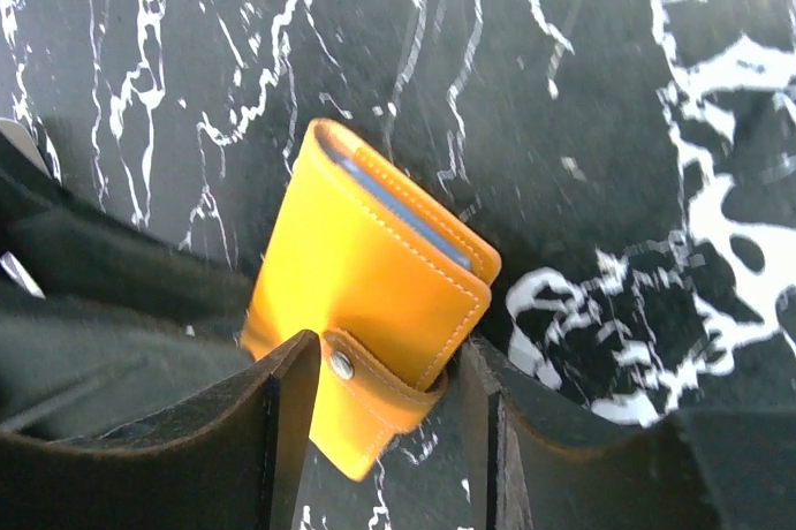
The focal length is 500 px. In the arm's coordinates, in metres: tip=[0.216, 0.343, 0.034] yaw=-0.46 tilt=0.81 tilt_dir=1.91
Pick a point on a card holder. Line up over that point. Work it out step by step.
Card holder: pixel (378, 275)
Going straight down, the gripper lands at: (384, 340)
Error right in the picture ≈ 0.000 m
Error up in the picture ≈ 0.021 m
Picture right, in the arm's axes = (cos(yaw), sin(yaw)) = (cos(-0.46), sin(-0.46)) = (0.896, -0.444)
Picture up, in the arm's axes = (-sin(yaw), cos(yaw)) = (0.444, 0.896)
Move = error right × picture right + error up × picture up = 0.000 × (0.896, -0.444) + 0.021 × (0.444, 0.896) = (0.009, 0.019) m
New position = tip + move = (0.216, 0.343) + (0.009, 0.019) = (0.225, 0.362) m
Length of the move = √(0.009² + 0.019²) = 0.021 m
Lined up before moving (within 0.02 m)? 0.021 ≥ 0.02, so no
